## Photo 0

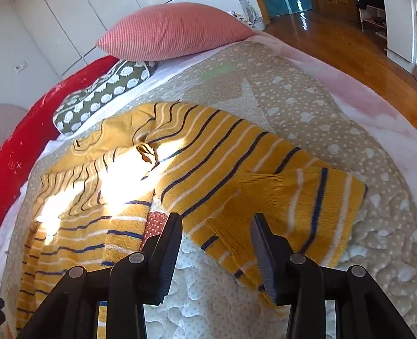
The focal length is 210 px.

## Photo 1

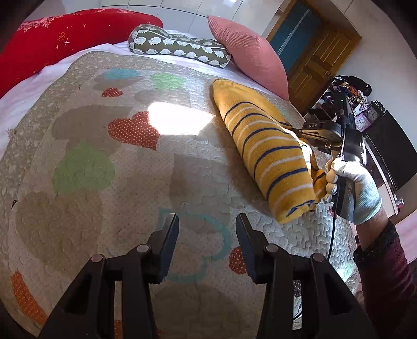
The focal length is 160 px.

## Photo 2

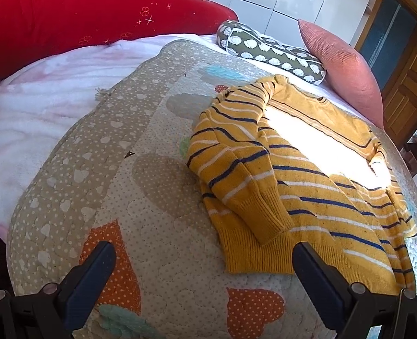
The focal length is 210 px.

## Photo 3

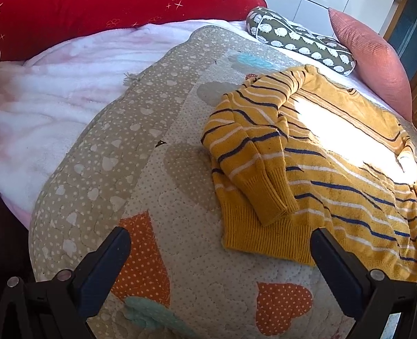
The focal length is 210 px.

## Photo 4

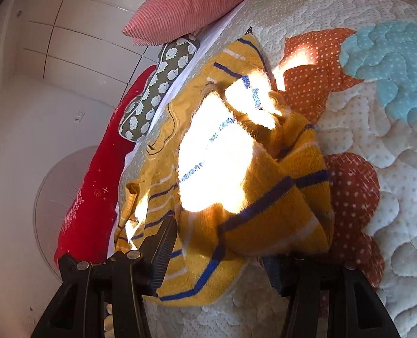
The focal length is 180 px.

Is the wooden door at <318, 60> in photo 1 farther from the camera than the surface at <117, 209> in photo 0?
Yes.
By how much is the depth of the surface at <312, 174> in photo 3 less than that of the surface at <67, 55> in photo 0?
1458 mm.
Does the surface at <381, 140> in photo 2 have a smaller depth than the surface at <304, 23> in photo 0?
Yes.
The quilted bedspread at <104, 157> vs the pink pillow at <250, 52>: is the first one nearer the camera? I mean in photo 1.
Yes.
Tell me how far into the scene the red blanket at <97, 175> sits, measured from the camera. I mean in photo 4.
673 mm.
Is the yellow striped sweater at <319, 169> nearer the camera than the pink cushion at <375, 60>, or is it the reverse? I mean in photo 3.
The yellow striped sweater.
